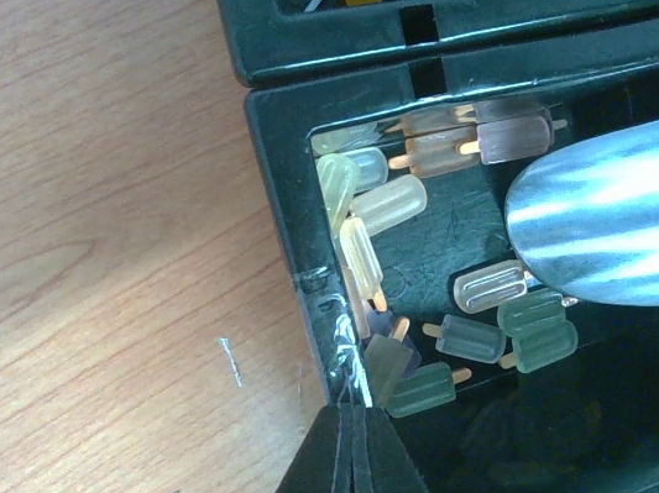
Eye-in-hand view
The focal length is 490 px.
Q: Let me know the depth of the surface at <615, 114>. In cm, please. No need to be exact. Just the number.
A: 17
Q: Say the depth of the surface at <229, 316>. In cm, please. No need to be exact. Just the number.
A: 17
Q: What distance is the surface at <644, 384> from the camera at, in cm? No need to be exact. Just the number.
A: 16
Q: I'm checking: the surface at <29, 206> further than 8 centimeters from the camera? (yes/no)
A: yes
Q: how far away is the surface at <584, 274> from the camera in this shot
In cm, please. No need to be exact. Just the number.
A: 16
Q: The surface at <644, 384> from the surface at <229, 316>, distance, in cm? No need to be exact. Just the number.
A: 14
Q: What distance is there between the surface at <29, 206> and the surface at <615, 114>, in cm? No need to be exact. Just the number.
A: 20
